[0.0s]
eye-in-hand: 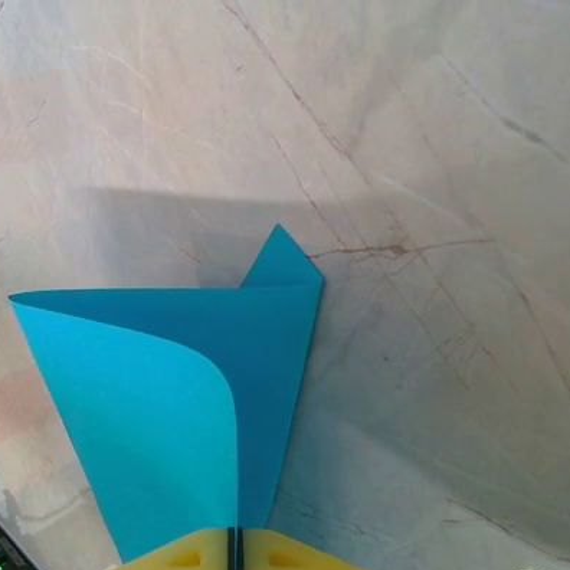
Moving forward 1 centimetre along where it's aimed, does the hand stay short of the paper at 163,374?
yes
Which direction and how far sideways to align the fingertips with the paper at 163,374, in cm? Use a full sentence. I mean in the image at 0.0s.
I need to move sideways to line up with the paper at 163,374, and the move is 1.4 centimetres left.
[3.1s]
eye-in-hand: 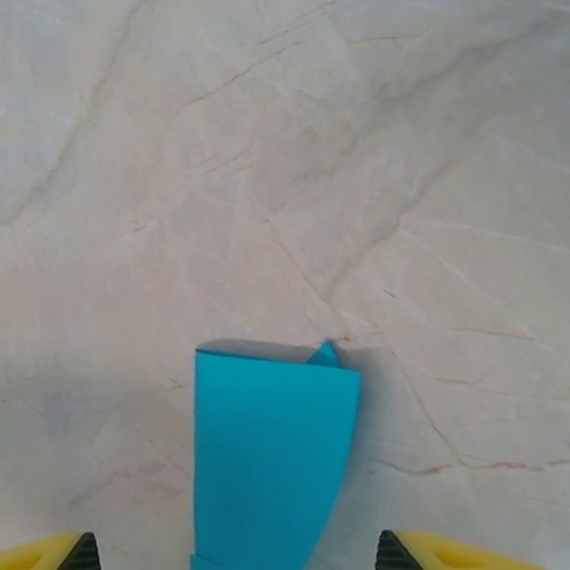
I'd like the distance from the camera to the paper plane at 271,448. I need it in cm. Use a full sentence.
By my estimate, the paper plane at 271,448 is 23.2 centimetres from the camera.
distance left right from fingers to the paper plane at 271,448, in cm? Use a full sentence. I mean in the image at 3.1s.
Laterally, the paper plane at 271,448 lies away from the gripper tips by 1.6 centimetres right.
